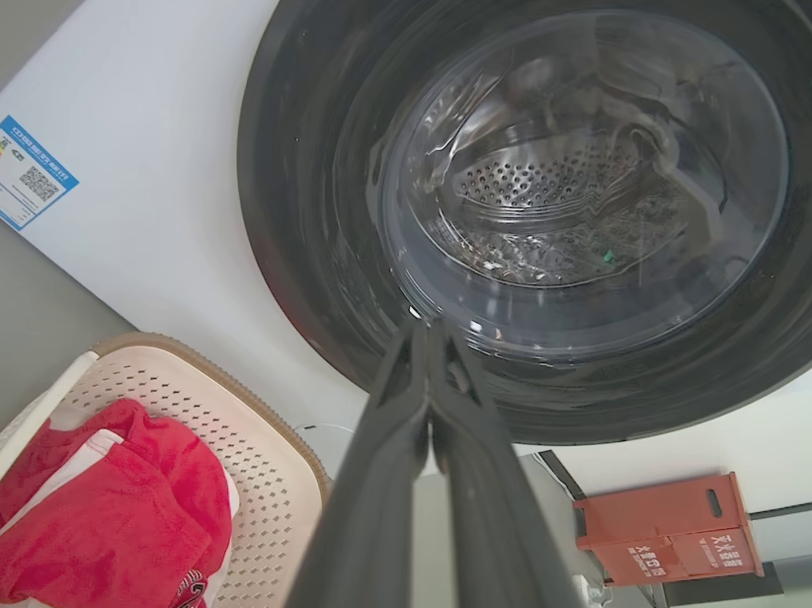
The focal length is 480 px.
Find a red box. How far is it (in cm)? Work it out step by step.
Location: (664, 527)
Edge pixels: (576, 541), (747, 523)
Span in the image = sqrt((747 - 576)**2 + (541 - 523)**2) = 172 px
Real span ~ 41.8 cm
Depth = focal length * real span / span in the image = 480 * 41.8 / 172 = 116.7 cm
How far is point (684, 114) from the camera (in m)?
0.334
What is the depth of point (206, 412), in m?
0.438
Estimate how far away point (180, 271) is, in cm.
43.4
